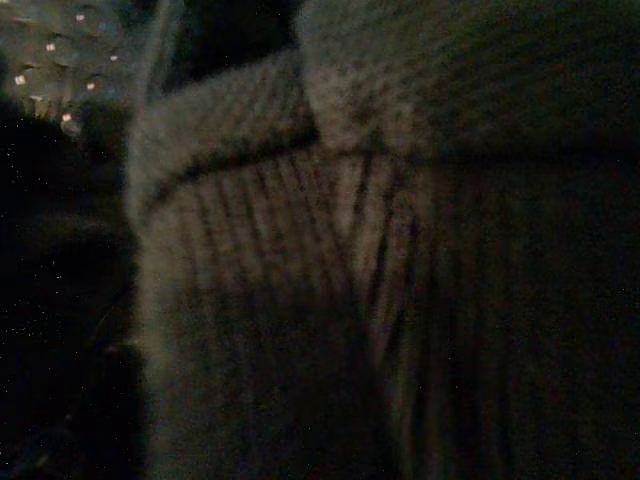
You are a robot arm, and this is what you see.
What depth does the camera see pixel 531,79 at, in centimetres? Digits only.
6.4
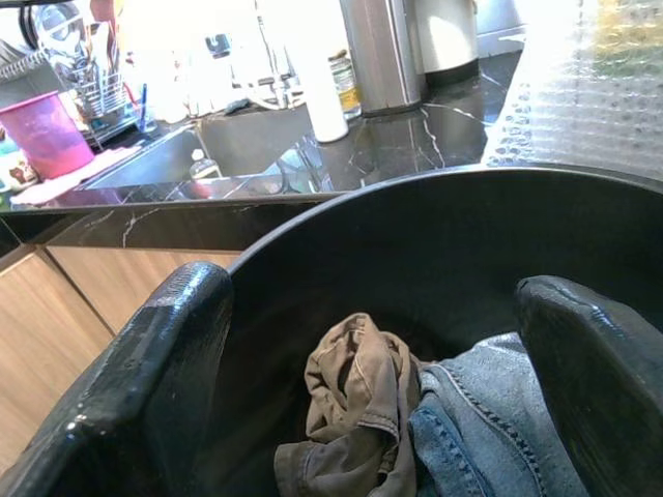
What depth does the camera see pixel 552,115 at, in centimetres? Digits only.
25.7
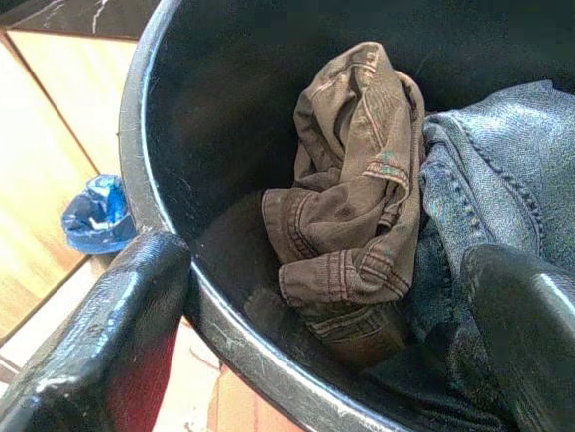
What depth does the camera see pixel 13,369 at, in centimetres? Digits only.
92.2
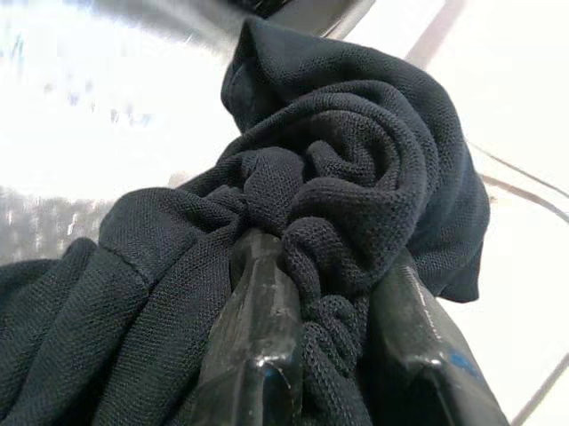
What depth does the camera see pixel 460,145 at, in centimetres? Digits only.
8.4
